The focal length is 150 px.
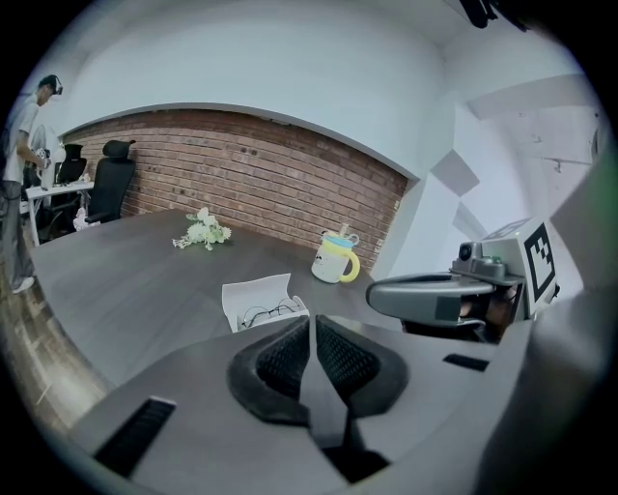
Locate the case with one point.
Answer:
(263, 302)

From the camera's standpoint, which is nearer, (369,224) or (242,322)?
(242,322)

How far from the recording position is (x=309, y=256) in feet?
2.302

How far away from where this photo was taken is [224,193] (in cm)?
82.6

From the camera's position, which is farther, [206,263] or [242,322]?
[206,263]

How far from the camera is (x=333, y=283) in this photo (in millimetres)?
513

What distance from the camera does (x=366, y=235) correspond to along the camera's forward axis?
1005mm

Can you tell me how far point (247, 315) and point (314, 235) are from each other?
2.546 ft

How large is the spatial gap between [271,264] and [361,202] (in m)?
0.740

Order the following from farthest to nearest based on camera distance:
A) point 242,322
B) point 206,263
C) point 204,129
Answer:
point 204,129, point 206,263, point 242,322

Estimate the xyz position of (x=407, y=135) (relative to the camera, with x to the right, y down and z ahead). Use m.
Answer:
(0.619, -0.710, 0.693)

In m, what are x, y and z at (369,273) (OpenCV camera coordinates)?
(0.476, 0.211, 1.110)

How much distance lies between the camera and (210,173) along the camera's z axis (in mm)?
774

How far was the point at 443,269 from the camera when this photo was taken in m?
0.954

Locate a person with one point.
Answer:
(15, 160)

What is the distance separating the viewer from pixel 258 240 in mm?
680

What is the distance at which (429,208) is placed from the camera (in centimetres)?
78.4

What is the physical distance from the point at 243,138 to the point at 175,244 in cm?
75.6

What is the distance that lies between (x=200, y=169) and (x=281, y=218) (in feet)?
2.112
